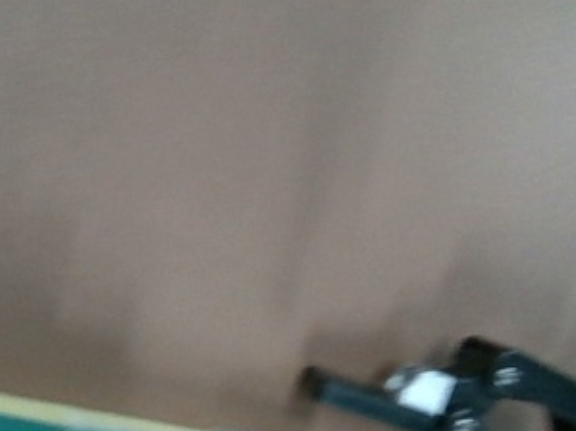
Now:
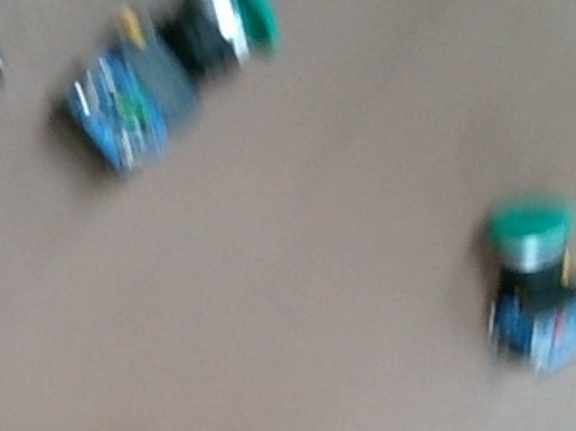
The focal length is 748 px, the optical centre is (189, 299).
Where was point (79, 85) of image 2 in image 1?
out of view
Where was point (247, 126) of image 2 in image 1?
out of view
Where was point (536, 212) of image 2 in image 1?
out of view
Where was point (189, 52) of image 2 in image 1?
out of view
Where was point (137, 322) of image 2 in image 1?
out of view
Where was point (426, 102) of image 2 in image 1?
out of view
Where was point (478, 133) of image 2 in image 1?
out of view
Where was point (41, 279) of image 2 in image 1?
out of view
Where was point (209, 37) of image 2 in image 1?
out of view
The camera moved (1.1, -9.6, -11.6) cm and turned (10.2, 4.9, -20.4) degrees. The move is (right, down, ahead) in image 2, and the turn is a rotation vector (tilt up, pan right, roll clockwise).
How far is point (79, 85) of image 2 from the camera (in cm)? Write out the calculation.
Same point in image 1: out of view, so can't triangulate
Depth ≈ 24.4 cm
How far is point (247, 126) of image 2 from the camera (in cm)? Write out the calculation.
Same point in image 1: out of view, so can't triangulate
Depth ≈ 29.6 cm
